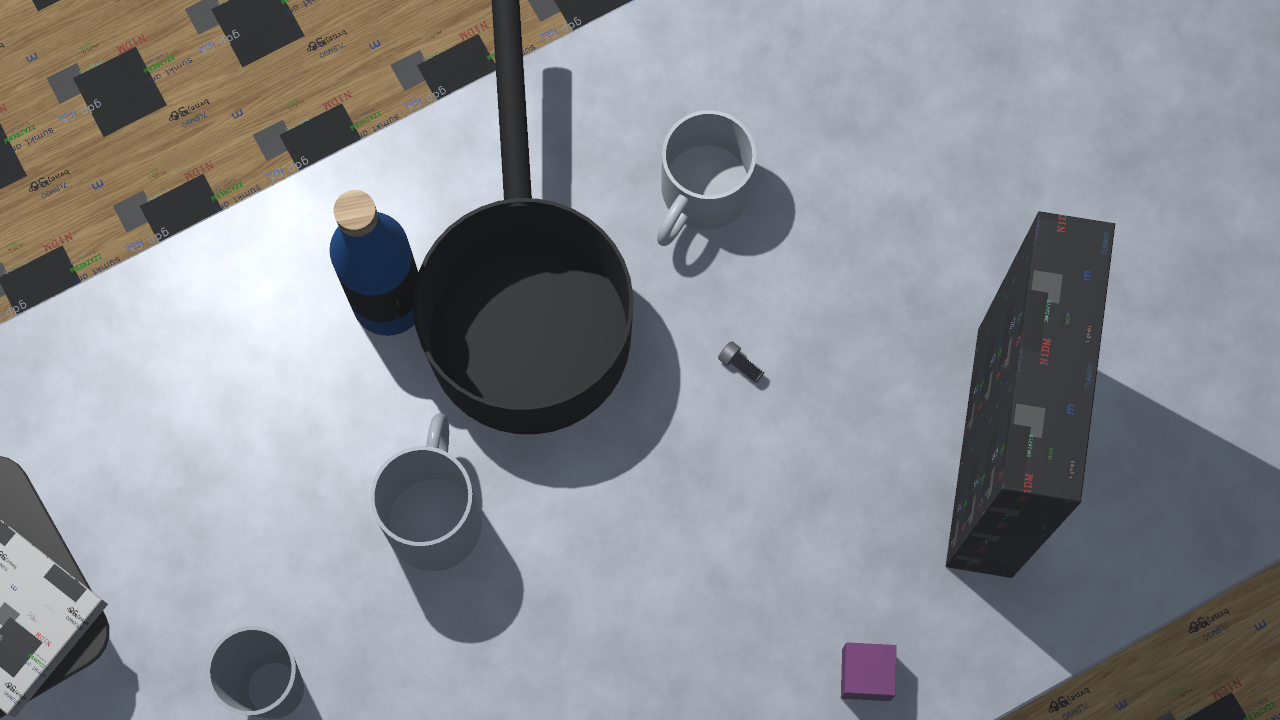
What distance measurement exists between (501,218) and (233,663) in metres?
0.40

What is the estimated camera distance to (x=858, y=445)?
1.87m

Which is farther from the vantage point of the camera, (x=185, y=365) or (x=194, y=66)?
(x=194, y=66)

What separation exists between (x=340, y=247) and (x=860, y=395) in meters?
0.44

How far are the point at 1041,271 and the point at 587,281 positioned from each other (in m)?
0.44

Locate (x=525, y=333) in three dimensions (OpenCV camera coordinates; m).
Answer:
(-0.092, -0.021, 1.893)

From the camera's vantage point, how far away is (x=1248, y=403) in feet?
6.17

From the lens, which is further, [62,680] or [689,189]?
[689,189]

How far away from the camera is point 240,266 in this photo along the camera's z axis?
1.91 m

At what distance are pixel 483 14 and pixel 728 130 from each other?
810mm

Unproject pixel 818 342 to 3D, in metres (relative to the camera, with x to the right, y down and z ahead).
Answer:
(0.144, -0.014, 1.895)

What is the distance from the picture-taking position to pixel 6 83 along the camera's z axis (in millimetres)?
2612

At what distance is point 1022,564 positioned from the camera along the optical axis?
1.78m

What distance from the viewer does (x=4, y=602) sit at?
1.74 meters

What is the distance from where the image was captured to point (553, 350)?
74.38 inches

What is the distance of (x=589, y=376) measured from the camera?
188.4 centimetres
